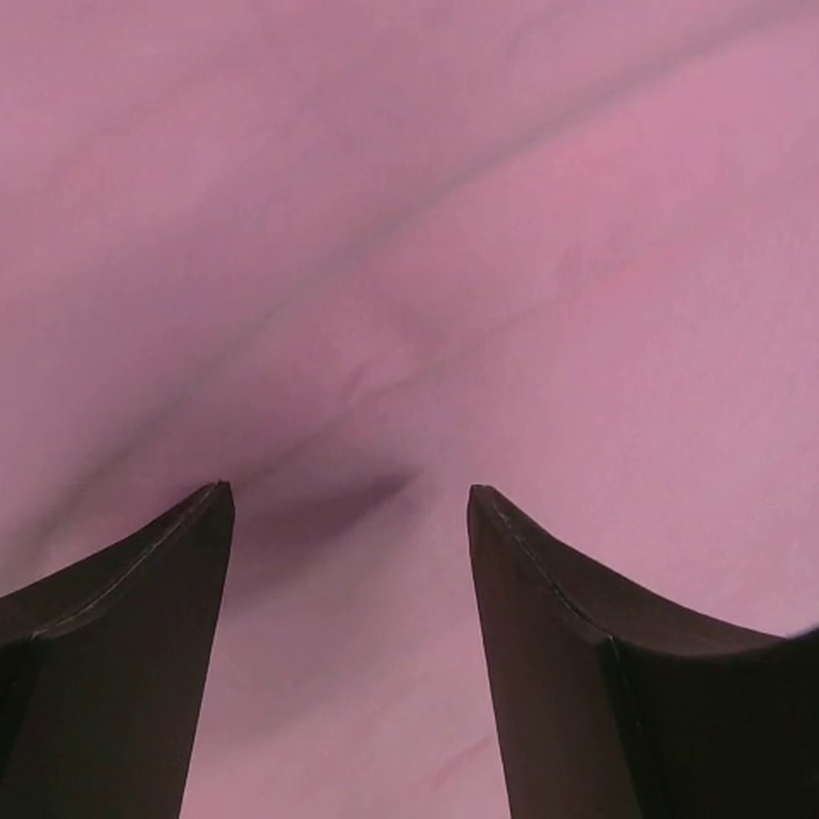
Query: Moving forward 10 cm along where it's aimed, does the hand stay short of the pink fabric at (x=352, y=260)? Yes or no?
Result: no
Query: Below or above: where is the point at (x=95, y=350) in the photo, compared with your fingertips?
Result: above
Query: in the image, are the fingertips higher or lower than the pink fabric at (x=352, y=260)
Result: lower
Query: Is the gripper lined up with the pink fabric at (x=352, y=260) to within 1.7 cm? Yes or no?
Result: no
